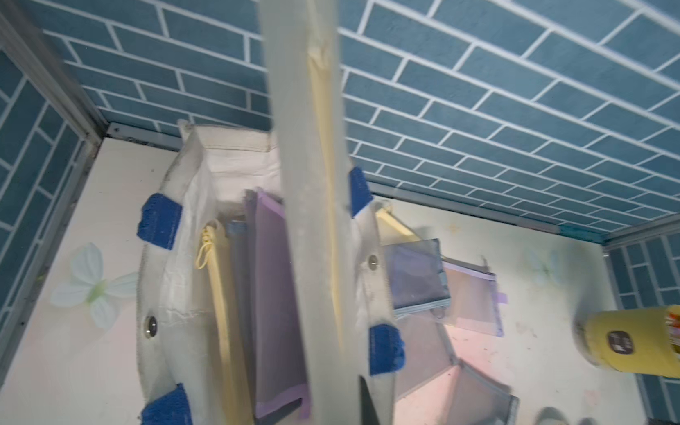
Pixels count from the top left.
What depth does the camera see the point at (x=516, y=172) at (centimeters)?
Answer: about 51.1 centimeters
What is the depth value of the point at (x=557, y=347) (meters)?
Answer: about 0.559 meters
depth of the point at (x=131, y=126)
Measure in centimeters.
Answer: about 49.2 centimeters
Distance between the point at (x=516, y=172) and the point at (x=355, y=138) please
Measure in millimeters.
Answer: about 317 millimeters
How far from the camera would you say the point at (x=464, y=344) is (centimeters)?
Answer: about 49.9 centimeters
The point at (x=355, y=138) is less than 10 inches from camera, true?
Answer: no
